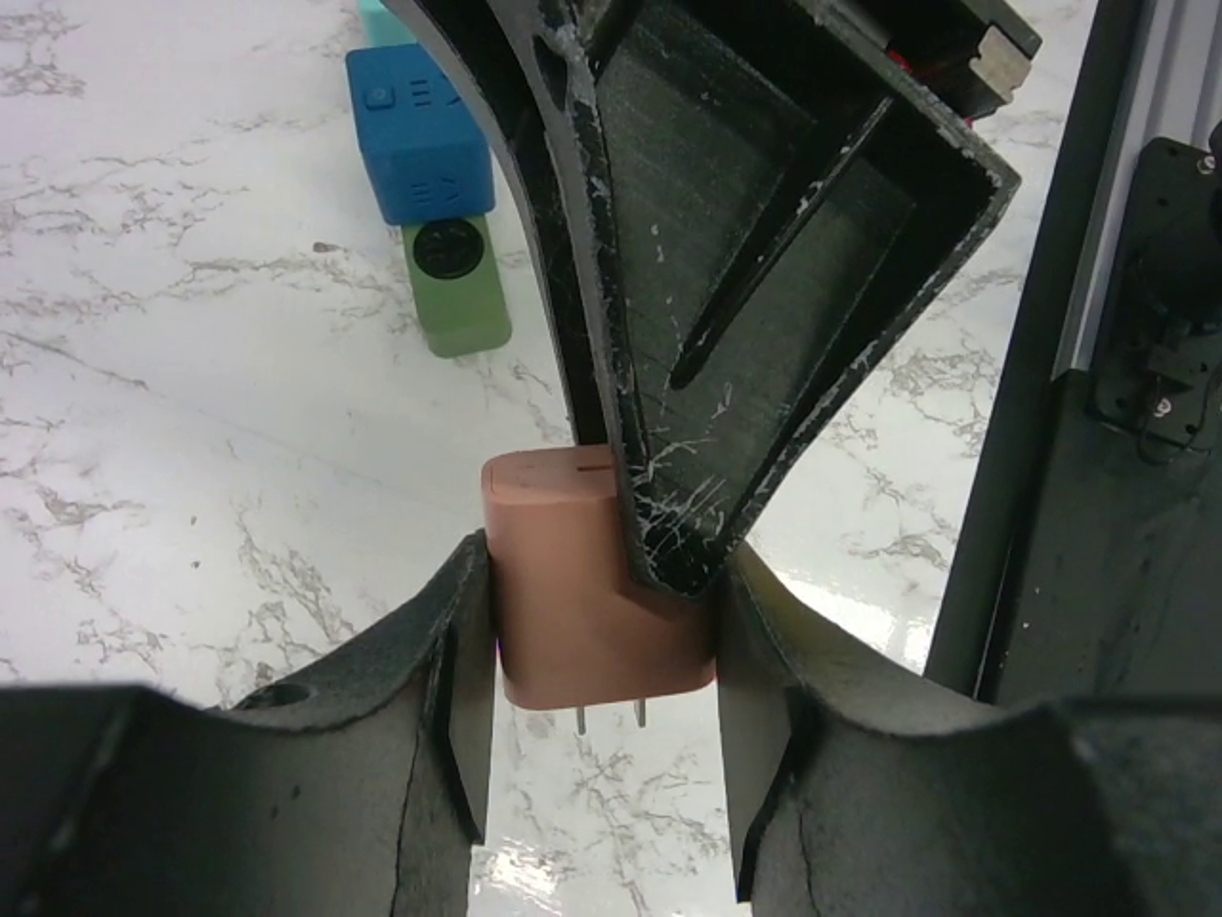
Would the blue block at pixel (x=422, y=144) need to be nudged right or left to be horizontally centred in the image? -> Right
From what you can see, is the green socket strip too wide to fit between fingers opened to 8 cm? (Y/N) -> N
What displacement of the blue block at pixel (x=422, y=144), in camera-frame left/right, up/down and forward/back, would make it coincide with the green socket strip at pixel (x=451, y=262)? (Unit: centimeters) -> Right 0.2 cm, then down 4.1 cm, then forward 5.0 cm
